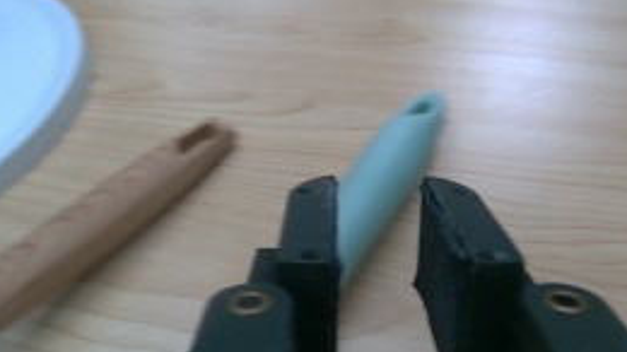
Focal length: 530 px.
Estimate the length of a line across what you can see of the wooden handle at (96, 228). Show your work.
True size ≈ 2.1 cm
Endpoints: (78, 202), (112, 249)
Apparent size = √((112 − 78)² + (249 − 202)²) = 58 px
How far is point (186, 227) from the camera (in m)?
0.21
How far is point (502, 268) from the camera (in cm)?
7.4
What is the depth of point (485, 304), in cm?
7.6
